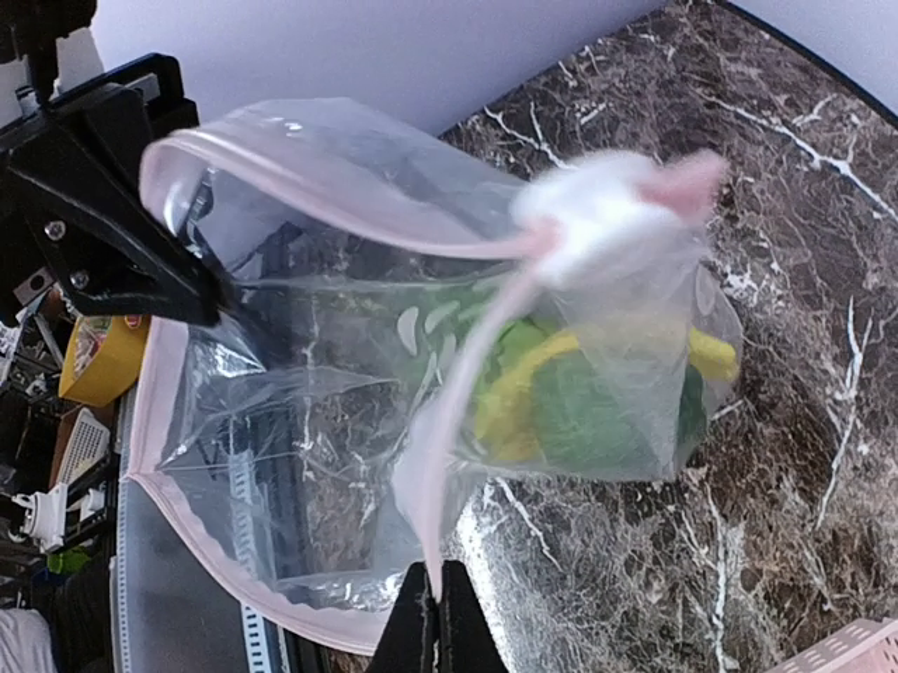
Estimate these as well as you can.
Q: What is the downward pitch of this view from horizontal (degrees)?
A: 50
